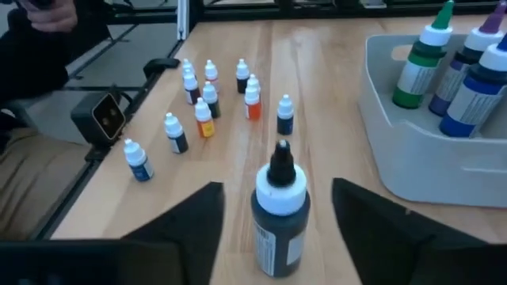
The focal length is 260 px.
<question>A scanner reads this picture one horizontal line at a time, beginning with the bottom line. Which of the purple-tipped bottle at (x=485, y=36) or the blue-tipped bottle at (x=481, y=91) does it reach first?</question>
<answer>The blue-tipped bottle.</answer>
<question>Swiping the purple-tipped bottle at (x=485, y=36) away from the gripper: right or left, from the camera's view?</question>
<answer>Right.</answer>
